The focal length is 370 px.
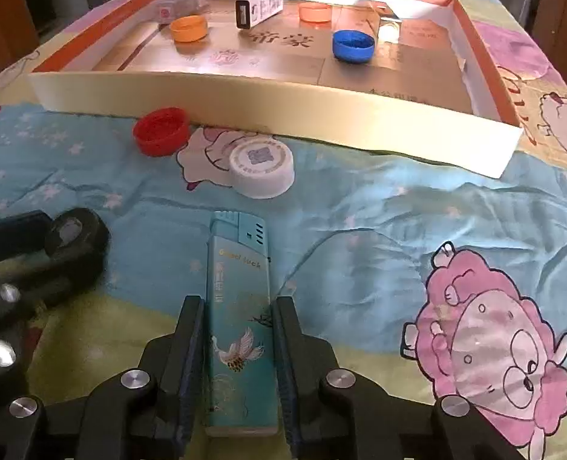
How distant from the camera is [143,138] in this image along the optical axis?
0.183 m

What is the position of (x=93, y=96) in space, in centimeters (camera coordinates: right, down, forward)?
(-11.6, -8.2, 19.8)

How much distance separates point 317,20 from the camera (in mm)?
282

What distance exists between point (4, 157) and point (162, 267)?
0.149 metres

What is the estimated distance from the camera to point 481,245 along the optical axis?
14.9 cm

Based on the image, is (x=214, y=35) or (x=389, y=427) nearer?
(x=389, y=427)

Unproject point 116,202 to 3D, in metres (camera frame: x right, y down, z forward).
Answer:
(-0.079, -0.013, 0.164)

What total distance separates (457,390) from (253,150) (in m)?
0.132

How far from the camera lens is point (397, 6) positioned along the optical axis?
300 mm

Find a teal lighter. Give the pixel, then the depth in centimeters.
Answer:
(239, 281), 12.7 centimeters

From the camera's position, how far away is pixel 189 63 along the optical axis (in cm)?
23.9

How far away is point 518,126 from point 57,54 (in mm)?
295

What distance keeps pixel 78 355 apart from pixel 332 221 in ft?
0.378

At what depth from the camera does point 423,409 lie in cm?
7.5

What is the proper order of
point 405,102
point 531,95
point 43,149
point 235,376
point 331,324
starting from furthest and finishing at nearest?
point 531,95
point 43,149
point 405,102
point 331,324
point 235,376

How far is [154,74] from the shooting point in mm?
177

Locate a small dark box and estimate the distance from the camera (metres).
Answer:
[259, 7], 0.264 metres

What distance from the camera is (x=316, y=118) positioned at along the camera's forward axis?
178mm

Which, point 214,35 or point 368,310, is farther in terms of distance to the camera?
point 214,35
